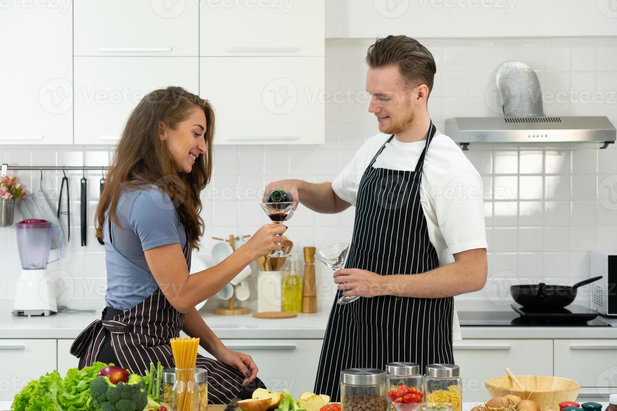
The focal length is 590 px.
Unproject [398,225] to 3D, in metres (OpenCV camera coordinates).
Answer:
(0.29, 0.07, 1.92)

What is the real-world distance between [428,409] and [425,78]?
1075 millimetres

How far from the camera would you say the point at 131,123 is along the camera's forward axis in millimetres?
1793

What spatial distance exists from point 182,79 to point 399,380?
203 cm

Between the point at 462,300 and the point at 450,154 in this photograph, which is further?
the point at 462,300

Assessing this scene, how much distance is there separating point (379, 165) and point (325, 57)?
144cm

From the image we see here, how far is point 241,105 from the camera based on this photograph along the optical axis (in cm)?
293

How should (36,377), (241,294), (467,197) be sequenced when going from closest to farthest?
(467,197), (36,377), (241,294)

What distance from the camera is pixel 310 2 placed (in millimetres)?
2904

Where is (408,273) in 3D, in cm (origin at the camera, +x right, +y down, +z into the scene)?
(32, 22, 190)

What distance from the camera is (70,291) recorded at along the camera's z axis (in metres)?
3.31

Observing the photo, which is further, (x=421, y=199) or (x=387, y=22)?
(x=387, y=22)

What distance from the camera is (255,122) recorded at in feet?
9.62

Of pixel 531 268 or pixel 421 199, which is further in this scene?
pixel 531 268

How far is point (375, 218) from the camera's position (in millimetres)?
1974

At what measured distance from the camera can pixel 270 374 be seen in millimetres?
2756

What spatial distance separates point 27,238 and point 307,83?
1.69m

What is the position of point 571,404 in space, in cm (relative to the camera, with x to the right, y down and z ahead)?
(63, 48, 143)

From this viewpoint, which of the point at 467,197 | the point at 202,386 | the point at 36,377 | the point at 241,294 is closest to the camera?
the point at 202,386

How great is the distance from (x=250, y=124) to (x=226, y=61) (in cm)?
33

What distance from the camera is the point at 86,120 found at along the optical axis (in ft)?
9.56

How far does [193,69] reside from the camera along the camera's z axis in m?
2.91

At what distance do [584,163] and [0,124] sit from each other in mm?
3059
